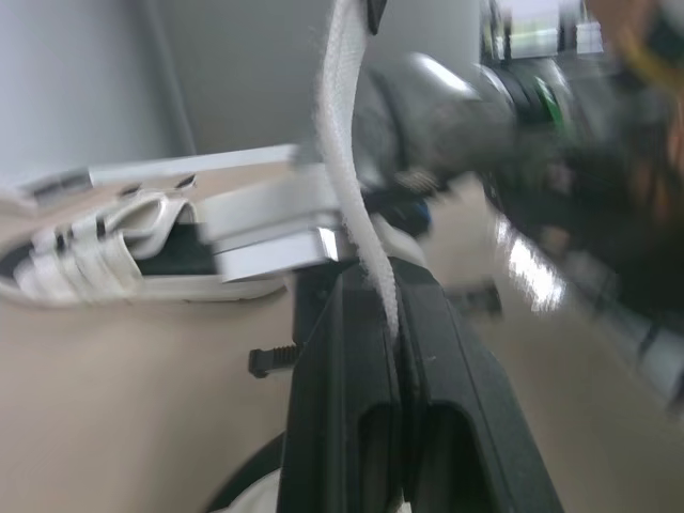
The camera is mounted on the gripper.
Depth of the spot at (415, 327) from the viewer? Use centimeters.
about 6.6cm
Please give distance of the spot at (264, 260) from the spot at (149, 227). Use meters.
about 0.236m
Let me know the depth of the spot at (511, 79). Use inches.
about 9.2in
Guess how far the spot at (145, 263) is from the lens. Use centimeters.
about 31.0cm
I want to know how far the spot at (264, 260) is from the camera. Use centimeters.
about 12.3cm
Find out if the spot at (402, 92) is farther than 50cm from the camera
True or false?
false
